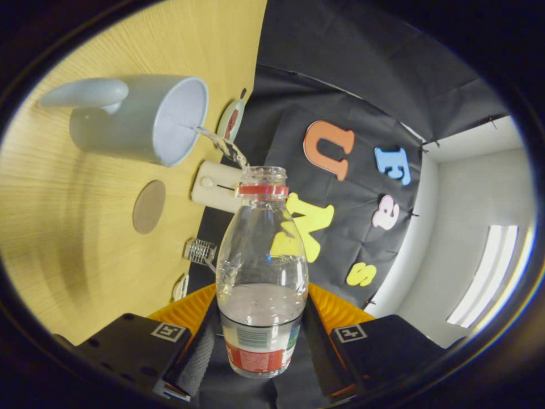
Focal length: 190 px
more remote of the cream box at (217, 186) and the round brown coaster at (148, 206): the cream box
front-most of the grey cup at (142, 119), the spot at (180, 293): the grey cup at (142, 119)
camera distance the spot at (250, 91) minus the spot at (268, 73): -10.7 cm
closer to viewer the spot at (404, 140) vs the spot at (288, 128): the spot at (288, 128)
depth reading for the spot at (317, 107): 84.6 cm
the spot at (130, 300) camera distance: 21.4 cm
